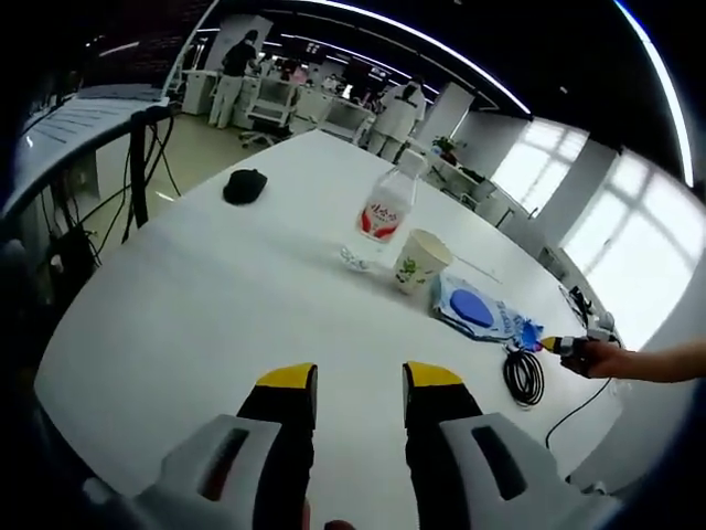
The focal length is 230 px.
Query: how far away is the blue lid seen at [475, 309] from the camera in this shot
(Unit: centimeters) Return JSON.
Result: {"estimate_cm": 38.2}
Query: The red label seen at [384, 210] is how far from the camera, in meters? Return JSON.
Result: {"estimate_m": 0.269}
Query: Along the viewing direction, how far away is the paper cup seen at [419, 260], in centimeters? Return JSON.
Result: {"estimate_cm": 30.5}
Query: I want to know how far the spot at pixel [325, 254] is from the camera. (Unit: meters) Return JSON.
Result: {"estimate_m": 0.330}
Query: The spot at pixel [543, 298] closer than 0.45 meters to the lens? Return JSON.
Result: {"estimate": false}
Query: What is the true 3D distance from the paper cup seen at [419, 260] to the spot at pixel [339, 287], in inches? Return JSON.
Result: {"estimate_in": 4.4}
